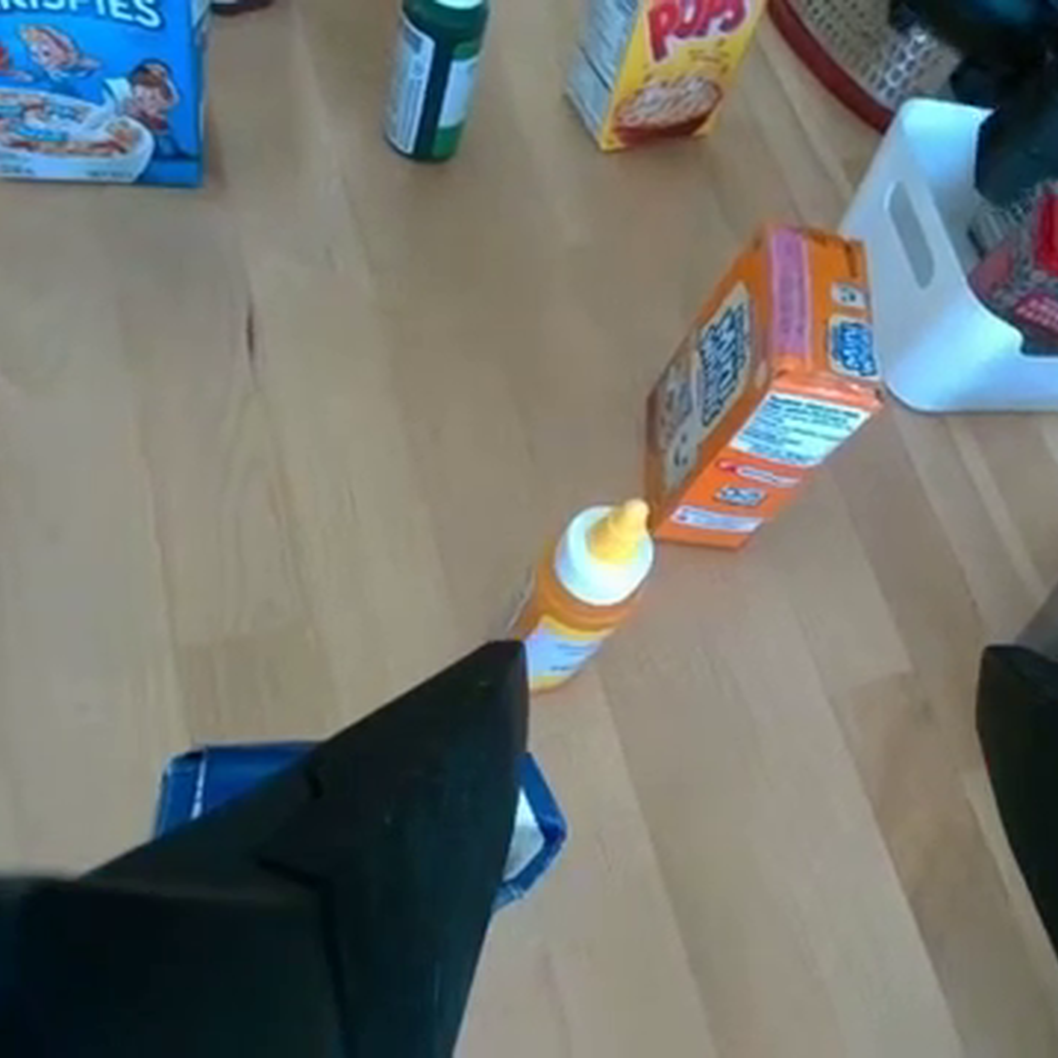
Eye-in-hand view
If this photo were rotated a quarter turn anticlockwise, which part would the orange cereal box located at (762, 389) end up in, top or bottom?
top
Which vertical edge of the frame is not the closest one to the orange cereal box located at (762, 389), right or left?
left
